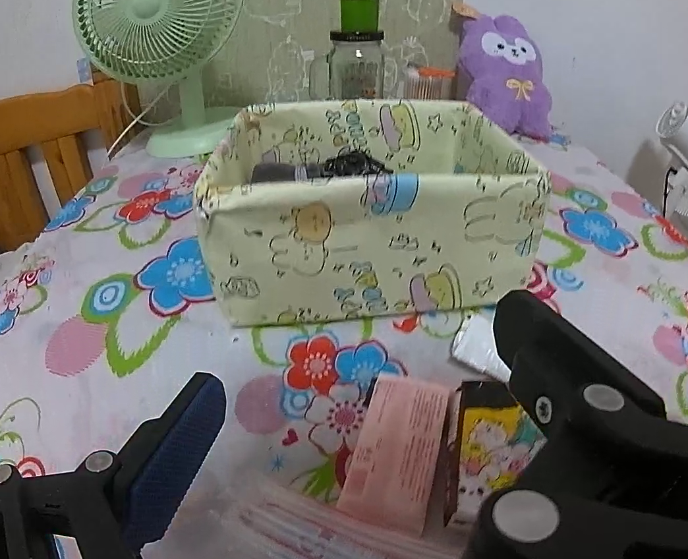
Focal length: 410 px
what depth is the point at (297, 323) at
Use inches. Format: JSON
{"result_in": 10.0}

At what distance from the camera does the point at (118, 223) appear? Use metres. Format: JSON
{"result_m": 0.366}

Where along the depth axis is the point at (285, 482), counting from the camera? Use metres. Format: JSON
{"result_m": 0.176}

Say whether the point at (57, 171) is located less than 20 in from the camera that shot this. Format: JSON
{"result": false}

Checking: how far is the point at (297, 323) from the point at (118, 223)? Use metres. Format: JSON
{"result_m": 0.245}

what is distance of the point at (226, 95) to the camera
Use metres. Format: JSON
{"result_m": 0.619}

